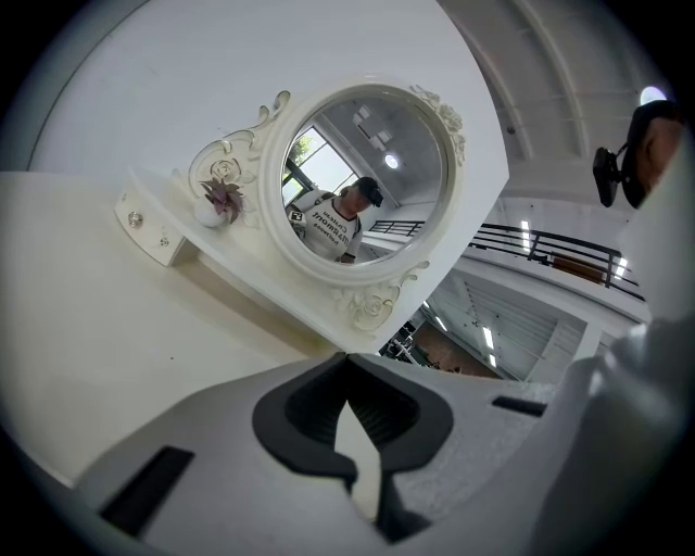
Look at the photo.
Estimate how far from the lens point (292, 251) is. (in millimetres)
About 357mm from the camera.
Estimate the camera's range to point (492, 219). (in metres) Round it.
It's roughly 3.13m from the lens.
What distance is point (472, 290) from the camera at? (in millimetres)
2955mm.
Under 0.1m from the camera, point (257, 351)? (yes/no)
No.
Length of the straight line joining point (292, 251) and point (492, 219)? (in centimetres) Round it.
Just about 480cm.
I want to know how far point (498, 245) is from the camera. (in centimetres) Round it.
251cm or so.
